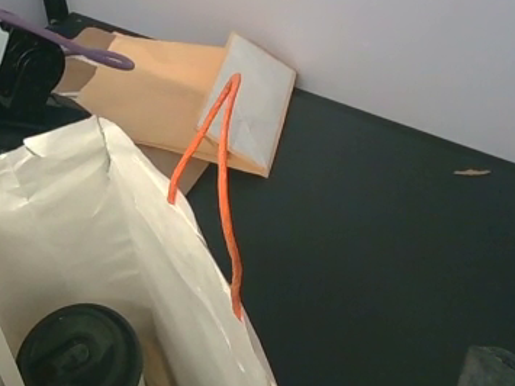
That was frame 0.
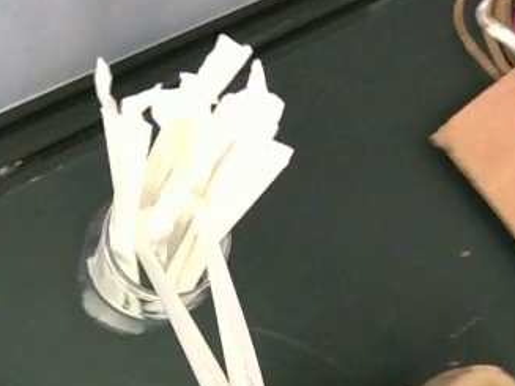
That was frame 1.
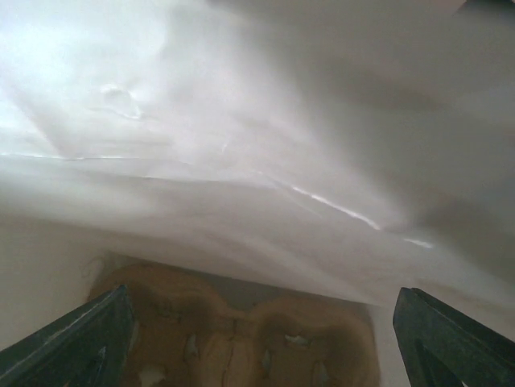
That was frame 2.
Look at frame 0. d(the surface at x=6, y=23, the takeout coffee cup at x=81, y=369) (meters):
0.267
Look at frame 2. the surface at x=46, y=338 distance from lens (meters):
0.066
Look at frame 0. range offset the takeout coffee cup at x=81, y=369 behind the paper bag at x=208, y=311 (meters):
0.061
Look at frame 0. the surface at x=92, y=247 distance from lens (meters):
0.386
